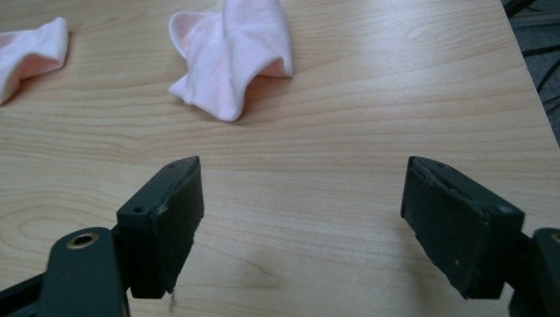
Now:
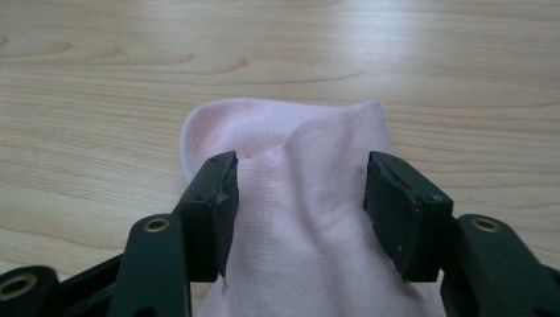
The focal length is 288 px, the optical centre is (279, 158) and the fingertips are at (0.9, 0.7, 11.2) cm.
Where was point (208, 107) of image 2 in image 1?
[184, 15]
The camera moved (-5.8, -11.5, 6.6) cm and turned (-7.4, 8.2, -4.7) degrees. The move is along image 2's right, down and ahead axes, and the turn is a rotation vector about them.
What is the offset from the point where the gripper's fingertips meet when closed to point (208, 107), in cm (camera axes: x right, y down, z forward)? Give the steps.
Match in image 1: (184, 15)
Lens distortion: small
Without the rotation = (184, 15) rotated by (7.4, -8.2, 4.7) degrees = (141, -56)
Disparity in y = -56 - 107 = -163 px
Pixels from centre = -56 - 158 = -214 px
Depth = (focal length · move down - pixels from centre · move ahead) / disparity = (288 · (-11.5) - (-214) · 6.6) / (-163) = (-3312 - (-1412.4)) / (-163) = -1899.6 / (-163) = 11.7 cm
Right of the camera = (x - centre x) · depth / focal length = (208 - 279) · 11.7 / 288 = -2.9 cm
Down from the camera = (y - centre y) · depth / focal length = (107 - 158) · 11.7 / 288 = -2.1 cm
From the fingertips = (right, down, depth) - fingertips = (-2.9, -2.1, 11.7) - (0.9, 0.7, 11.2) = (-3.8, -2.8, 0.5) cm
Between the fingers? no
